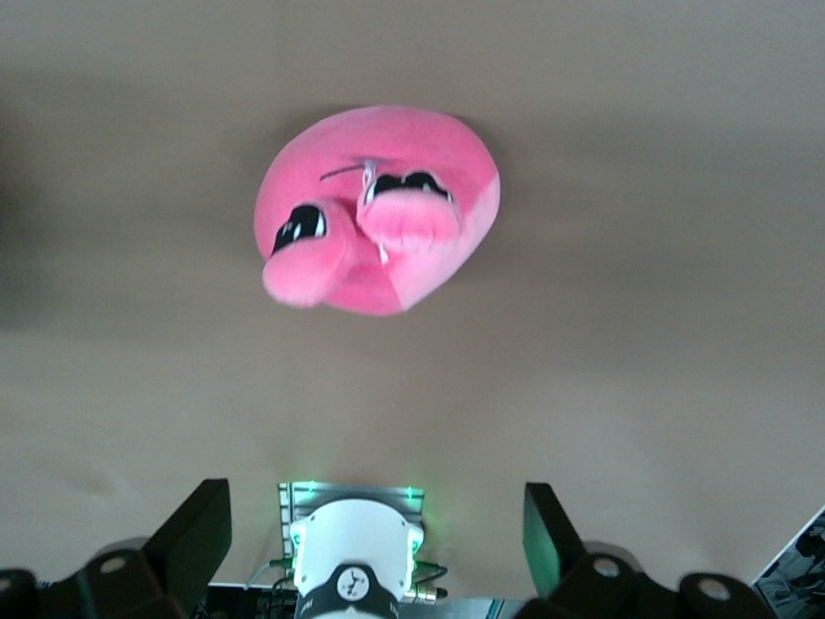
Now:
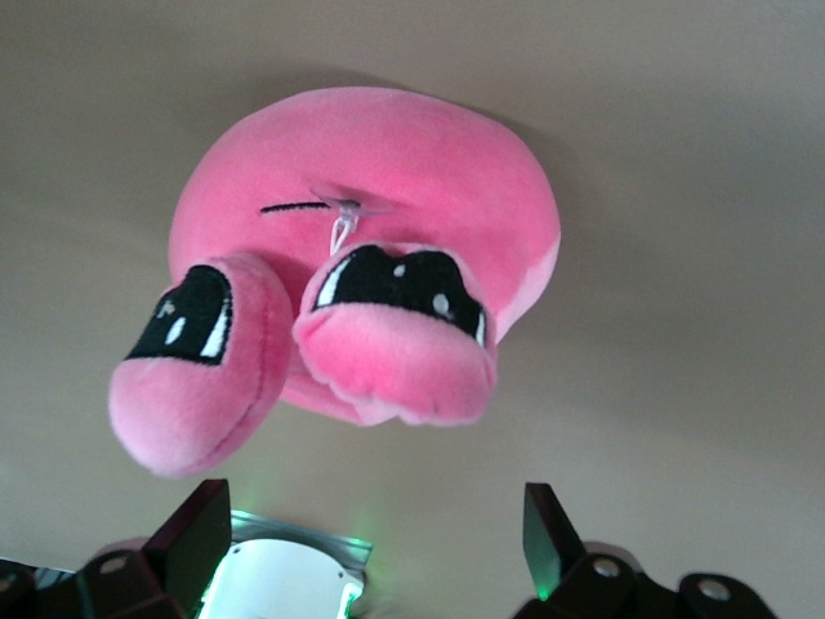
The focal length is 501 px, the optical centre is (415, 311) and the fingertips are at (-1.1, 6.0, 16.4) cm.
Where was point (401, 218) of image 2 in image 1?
[398, 165]
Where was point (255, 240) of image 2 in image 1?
[321, 193]
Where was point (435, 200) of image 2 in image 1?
[415, 155]
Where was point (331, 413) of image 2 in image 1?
[379, 301]
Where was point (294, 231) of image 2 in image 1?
[342, 184]
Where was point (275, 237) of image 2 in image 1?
[332, 190]
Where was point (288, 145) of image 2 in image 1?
[326, 143]
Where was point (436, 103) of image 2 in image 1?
[404, 109]
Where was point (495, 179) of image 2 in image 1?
[448, 141]
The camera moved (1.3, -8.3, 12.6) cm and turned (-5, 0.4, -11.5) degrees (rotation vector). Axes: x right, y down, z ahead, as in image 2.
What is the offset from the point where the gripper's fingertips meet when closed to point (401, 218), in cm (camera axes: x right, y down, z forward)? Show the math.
Same point in image 1: (398, 165)
Lens distortion: small
With the camera's turn undone = (398, 165) rotated by (5, -0.4, 11.5) degrees = (429, 116)
Disparity in y = 116 - 218 = -102 px
Pixels from centre = 116 - 311 = -195 px
Depth = (focal length * move down - pixels from centre * move ahead) / disparity = (501 * (-8.3) - (-195) * 12.6) / (-102) = (-4158.3 - (-2457)) / (-102) = -1701.3 / (-102) = 16.7 cm
Right of the camera = (x - centre x) * depth / focal length = (401 - 415) * 16.7 / 501 = -0.5 cm
Down from the camera = (y - centre y) * depth / focal length = (218 - 311) * 16.7 / 501 = -3.1 cm
Offset = (right, down, depth) - fingertips = (-0.5, -3.1, 16.7) - (-1.1, 6.0, 16.4) = (0.6, -9.1, 0.3) cm
If I closed now, would that point be between the fingertips? no
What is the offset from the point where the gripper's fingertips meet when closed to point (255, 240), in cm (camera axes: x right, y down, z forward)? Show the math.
Same point in image 1: (321, 193)
Lens distortion: small
With the camera's turn undone = (321, 193) rotated by (5, -0.4, 11.5) degrees = (345, 128)
Disparity in y = 128 - 240 = -112 px
Pixels from centre = 128 - 311 = -183 px
Depth = (focal length * move down - pixels from centre * move ahead) / disparity = (501 * (-8.3) - (-183) * 12.6) / (-112) = (-4158.3 - (-2305.8)) / (-112) = -1852.5 / (-112) = 16.5 cm
Right of the camera = (x - centre x) * depth / focal length = (255 - 415) * 16.5 / 501 = -5.3 cm
Down from the camera = (y - centre y) * depth / focal length = (240 - 311) * 16.5 / 501 = -2.3 cm
Offset = (right, down, depth) - fingertips = (-5.3, -2.3, 16.5) - (-1.1, 6.0, 16.4) = (-4.2, -8.3, 0.1) cm
If I closed now, would that point be between the fingertips? no
